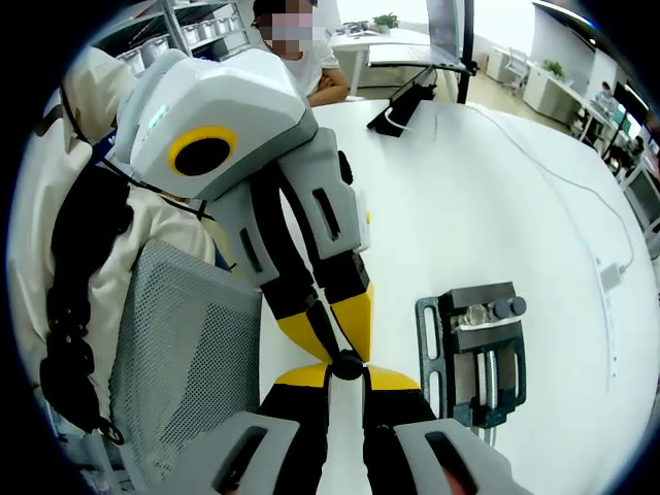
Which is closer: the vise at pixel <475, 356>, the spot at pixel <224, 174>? It's the spot at pixel <224, 174>.
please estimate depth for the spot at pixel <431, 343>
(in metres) Maybe 0.211 m.
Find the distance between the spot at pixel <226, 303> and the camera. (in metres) Roughly 0.240 m.
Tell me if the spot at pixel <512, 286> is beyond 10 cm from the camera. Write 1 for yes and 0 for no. 1
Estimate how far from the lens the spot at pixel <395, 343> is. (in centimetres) Looks like 21.8 cm.
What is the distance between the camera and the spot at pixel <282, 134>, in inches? The spot at pixel <282, 134> sits about 3.0 in away.
